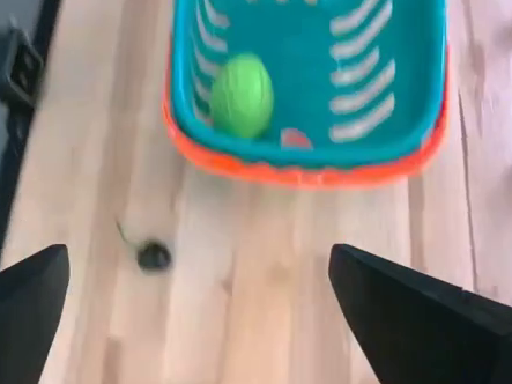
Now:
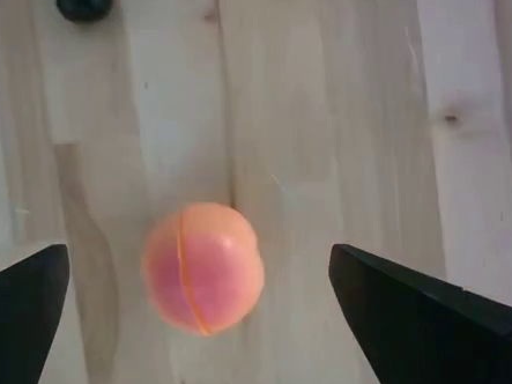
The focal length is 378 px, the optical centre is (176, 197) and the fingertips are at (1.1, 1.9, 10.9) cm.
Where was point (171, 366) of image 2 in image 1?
out of view
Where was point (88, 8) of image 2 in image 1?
[154, 264]
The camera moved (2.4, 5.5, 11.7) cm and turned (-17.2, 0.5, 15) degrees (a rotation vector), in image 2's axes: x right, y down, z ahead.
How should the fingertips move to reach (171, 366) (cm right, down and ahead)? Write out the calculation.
In image 1: out of view, so can't triangulate
Estimated depth ≈ 18.9 cm
Right of the camera = (x - centre x) × depth / focal length = (171 - 176) × 18.9 / 378 = -0.2 cm
Down from the camera = (y - centre y) × depth / focal length = (366 - 197) × 18.9 / 378 = 8.4 cm
Offset = (right, down, depth) - fingertips = (-0.2, 8.4, 18.9) - (1.1, 1.9, 10.9) = (-1.3, 6.5, 8.0) cm
Is that point where the fingertips would close? no
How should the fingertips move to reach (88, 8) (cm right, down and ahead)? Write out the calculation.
In image 1: (154, 264)
Lens distortion: small
Without the rotation = (154, 264) rotated by (17.2, -0.5, -15) degrees = (154, 155)
Parallax in y = 155 - 8 = 147 px
Pixels from centre = 155 - 197 = -42 px
Depth = (focal length × move down - pixels from centre × move ahead) / parallax = (378 × 5.5 - (-42) × 11.7) / 147 = (2079 - (-491.4)) / 147 = 2570.4 / 147 = 17.5 cm
Right of the camera = (x - centre x) × depth / focal length = (88 - 176) × 17.5 / 378 = -4.1 cm
Down from the camera = (y - centre y) × depth / focal length = (8 - 197) × 17.5 / 378 = -8.8 cm
Offset = (right, down, depth) - fingertips = (-4.1, -8.8, 17.5) - (1.1, 1.9, 10.9) = (-5.2, -10.7, 6.6) cm
Is that point where the fingertips would close? no
